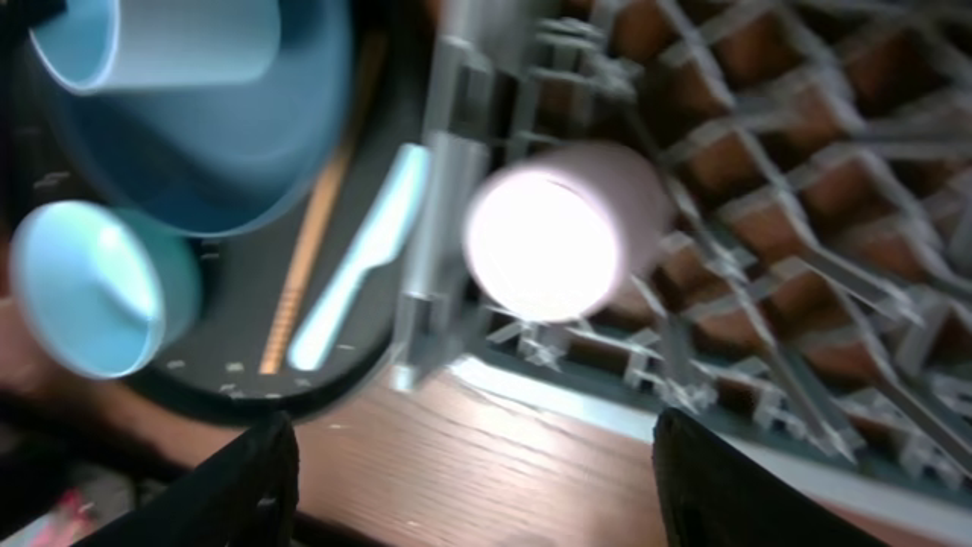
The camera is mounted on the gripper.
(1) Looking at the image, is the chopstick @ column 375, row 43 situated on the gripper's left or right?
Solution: Left
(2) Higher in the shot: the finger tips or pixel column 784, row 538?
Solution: The finger tips
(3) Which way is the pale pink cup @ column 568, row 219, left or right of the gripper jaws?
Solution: Right
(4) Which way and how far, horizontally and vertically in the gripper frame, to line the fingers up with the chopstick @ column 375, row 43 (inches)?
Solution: Left: 2.4 inches, then up: 2.9 inches
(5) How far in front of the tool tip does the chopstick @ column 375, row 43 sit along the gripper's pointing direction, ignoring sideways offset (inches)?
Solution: 9.0 inches
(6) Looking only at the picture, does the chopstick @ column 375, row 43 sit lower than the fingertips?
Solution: No
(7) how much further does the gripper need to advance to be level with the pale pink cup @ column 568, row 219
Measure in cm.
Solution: 8.5 centimeters
